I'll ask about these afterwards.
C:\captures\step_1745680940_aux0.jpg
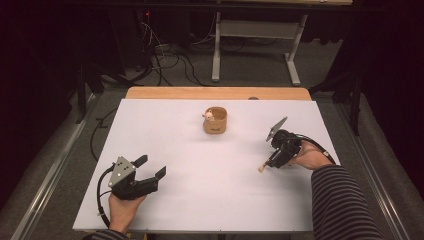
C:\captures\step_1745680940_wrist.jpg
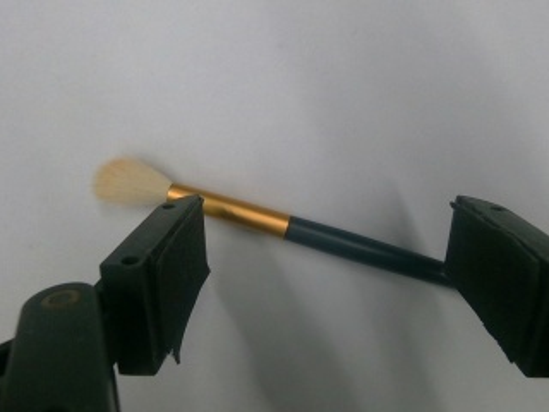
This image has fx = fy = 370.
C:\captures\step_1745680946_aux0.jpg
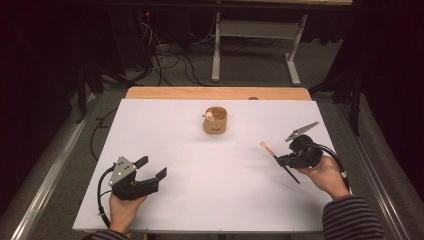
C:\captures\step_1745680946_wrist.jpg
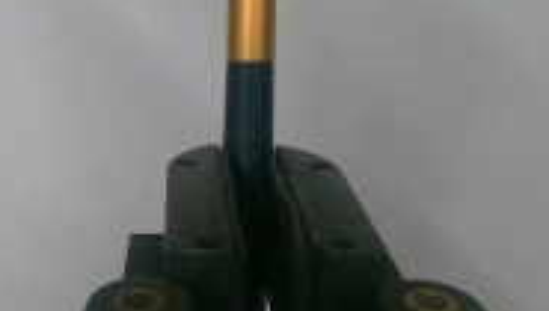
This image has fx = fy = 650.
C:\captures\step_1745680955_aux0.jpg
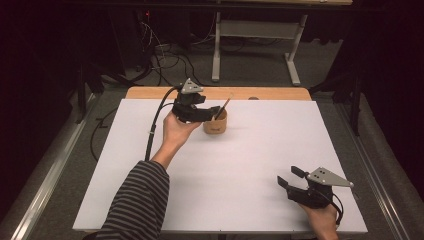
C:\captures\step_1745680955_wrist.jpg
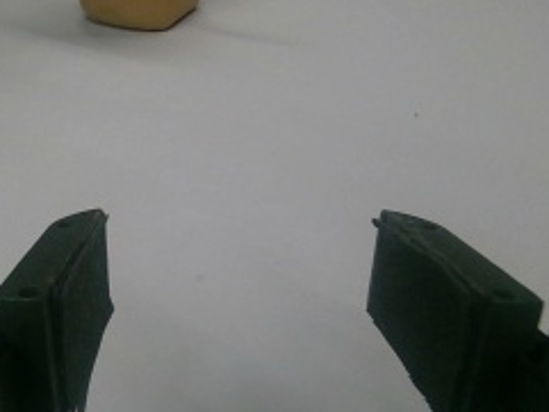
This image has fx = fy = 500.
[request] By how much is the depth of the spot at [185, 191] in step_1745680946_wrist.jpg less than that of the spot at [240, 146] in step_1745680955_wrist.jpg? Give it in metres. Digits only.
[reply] 0.139
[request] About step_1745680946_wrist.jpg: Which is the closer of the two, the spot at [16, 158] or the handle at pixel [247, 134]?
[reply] handle at pixel [247, 134]
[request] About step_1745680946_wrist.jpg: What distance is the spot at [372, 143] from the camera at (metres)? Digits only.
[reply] 0.163
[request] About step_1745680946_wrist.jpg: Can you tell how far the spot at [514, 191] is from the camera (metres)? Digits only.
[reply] 0.161
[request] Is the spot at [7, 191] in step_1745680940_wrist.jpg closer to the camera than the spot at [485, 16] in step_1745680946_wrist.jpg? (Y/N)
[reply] Y
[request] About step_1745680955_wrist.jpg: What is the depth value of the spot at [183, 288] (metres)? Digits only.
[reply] 0.166
